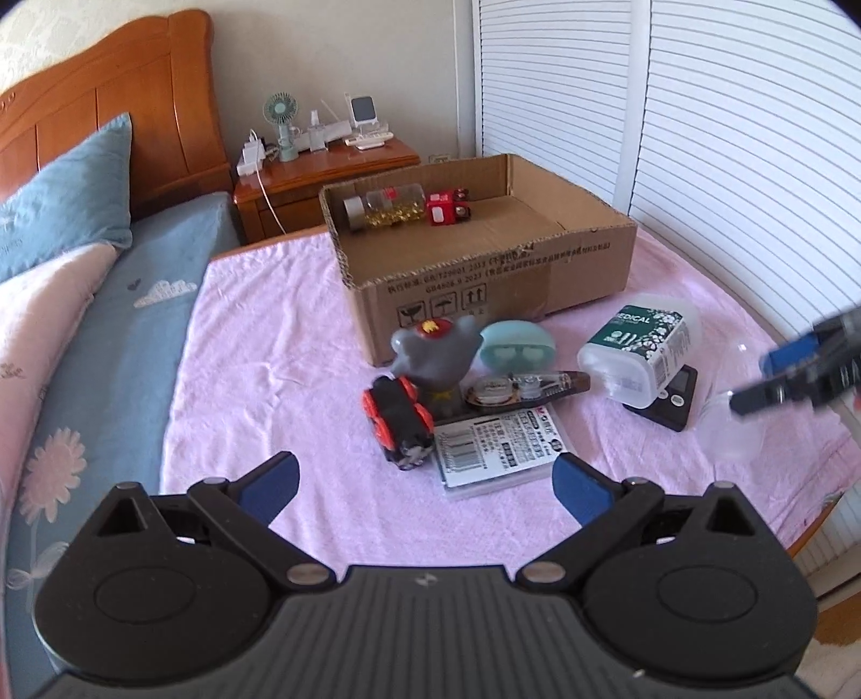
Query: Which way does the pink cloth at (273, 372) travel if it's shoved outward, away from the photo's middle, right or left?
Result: Left.
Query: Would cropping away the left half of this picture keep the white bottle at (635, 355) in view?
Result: Yes.
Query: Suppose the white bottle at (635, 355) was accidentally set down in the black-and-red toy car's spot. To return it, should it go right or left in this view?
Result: Right.
